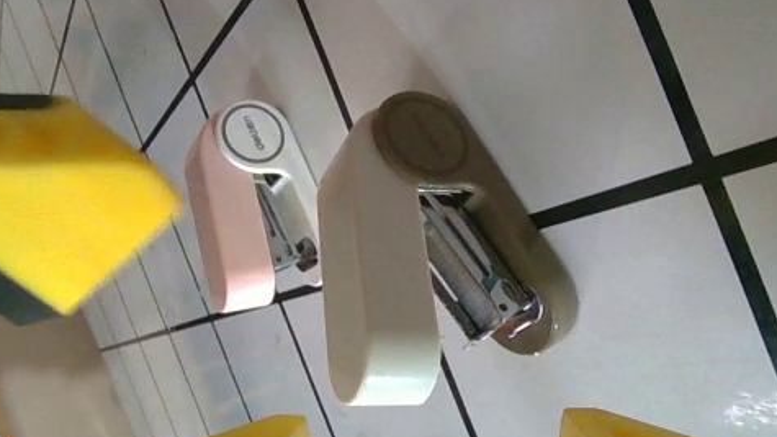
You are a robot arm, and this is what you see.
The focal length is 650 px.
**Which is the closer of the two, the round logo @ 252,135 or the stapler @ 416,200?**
The stapler.

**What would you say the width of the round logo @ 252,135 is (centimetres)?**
About 2.0 centimetres.

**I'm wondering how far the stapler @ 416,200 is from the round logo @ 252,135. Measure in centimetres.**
About 9.5 centimetres.

